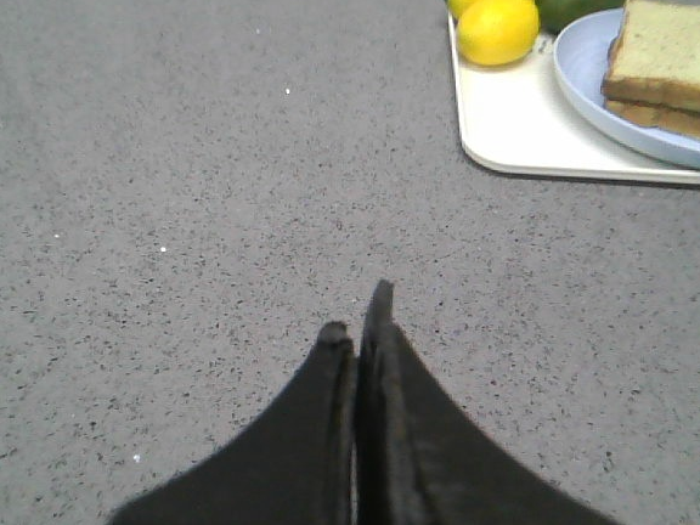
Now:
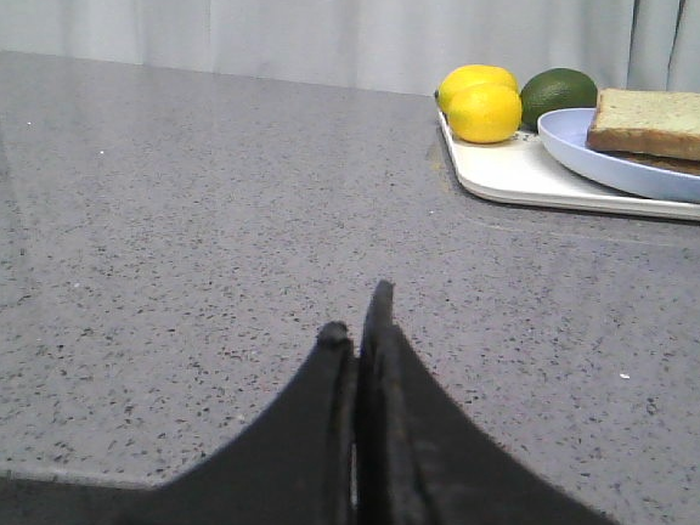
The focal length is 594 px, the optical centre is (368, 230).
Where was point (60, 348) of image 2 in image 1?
[91, 427]
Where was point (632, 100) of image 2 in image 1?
[660, 23]
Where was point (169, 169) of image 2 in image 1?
[165, 143]
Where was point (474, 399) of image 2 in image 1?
hidden
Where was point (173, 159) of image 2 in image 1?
[167, 125]
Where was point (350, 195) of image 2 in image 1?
[349, 171]
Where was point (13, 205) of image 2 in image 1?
[20, 221]
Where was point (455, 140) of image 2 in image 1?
[464, 66]
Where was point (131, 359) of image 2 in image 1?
[154, 437]
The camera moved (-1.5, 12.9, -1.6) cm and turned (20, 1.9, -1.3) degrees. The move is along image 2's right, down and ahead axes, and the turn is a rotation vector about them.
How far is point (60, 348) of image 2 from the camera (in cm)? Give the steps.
In image 1: (91, 427)
Lens distortion: small
Without the rotation = (91, 427) rotated by (-20, -1.9, 1.3) degrees = (-3, 698)
Parallax in y = 698 - 348 = 350 px
Pixels from centre = 698 - 230 = 468 px
Depth = (focal length × move down - pixels from centre × move ahead) / parallax = (594 × 12.9 - 468 × (-1.6)) / 350 = (7662.6 - (-748.8)) / 350 = 8411.4 / 350 = 24.0 cm
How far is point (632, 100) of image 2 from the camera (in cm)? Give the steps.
In image 1: (660, 23)
Lens distortion: small
Without the rotation = (660, 23) rotated by (-20, -1.9, 1.3) degrees = (623, 245)
Parallax in y = 245 - 100 = 145 px
Pixels from centre = 245 - 230 = 15 px
Depth = (focal length × move down - pixels from centre × move ahead) / parallax = (594 × 12.9 - 15 × (-1.6)) / 145 = (7662.6 - (-24)) / 145 = 7686.6 / 145 = 53.0 cm
